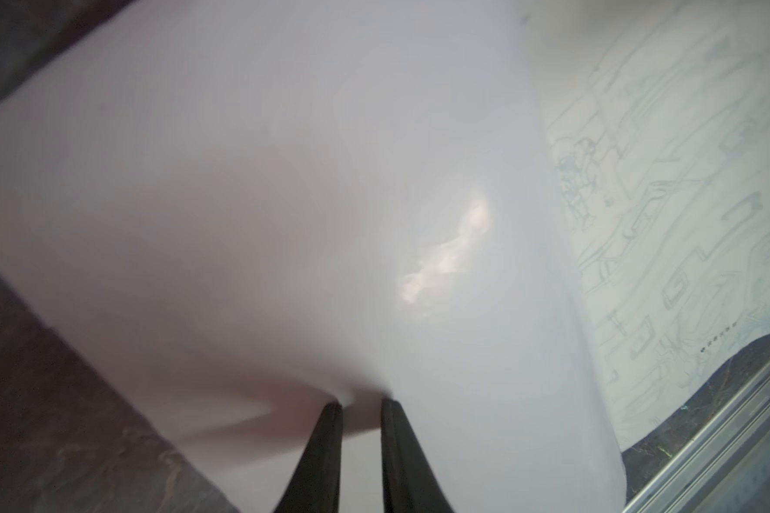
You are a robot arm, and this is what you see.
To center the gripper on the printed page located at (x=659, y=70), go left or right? right
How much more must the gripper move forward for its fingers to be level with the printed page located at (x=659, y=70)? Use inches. Approx. 3.0 in.
